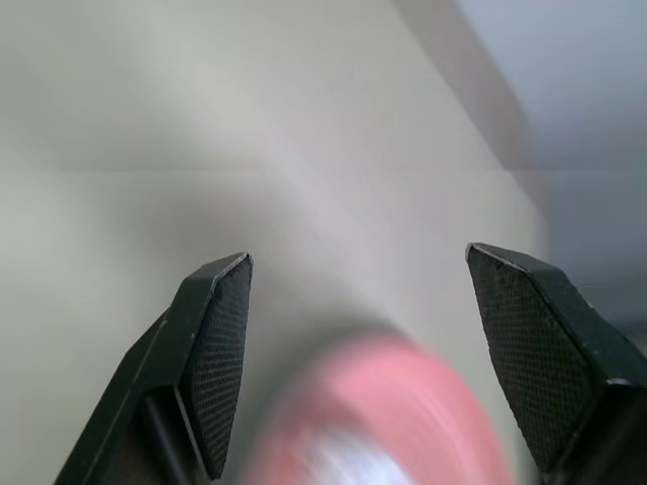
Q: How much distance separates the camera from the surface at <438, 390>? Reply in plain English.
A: The scene depth at the surface at <438, 390> is 10.2 inches.
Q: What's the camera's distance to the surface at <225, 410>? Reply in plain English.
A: Seen from the camera, the surface at <225, 410> lies at a depth of 3.0 inches.
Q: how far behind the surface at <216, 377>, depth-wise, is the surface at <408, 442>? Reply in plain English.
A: The depth of the surface at <408, 442> minus the depth of the surface at <216, 377> comes out to 6.2 inches.
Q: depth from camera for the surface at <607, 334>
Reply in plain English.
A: The range from the camera to the surface at <607, 334> is 2.4 inches.
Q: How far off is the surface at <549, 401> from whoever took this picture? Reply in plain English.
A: The camera is separated from the surface at <549, 401> by 2.7 inches.
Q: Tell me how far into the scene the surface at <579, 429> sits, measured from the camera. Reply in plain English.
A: In this image, the depth of the surface at <579, 429> is roughly 2.4 inches.
